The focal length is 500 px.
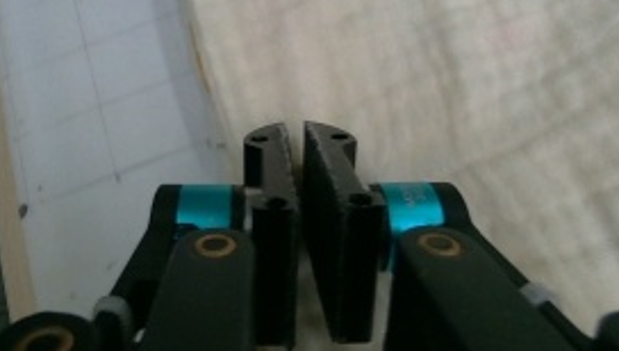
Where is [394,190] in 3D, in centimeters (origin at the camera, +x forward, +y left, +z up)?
(8.3, -1.4, -0.2)

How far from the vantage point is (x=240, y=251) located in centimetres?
6.6

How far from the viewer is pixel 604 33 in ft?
0.414

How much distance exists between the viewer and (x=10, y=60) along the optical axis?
0.125 m

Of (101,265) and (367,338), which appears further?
(101,265)

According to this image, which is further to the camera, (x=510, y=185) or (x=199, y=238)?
(x=510, y=185)

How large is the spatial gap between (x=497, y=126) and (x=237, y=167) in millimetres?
60

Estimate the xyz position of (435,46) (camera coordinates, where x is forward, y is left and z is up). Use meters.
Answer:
(0.125, -0.031, 0.032)

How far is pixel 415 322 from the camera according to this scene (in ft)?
0.219

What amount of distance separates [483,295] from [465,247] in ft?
0.033

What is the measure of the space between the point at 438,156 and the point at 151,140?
0.068 meters

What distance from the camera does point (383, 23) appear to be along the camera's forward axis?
12.7 cm

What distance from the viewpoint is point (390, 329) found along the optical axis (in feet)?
0.247

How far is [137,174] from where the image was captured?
0.380 ft

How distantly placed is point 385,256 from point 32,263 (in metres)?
0.082

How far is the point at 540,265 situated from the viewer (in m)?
0.111
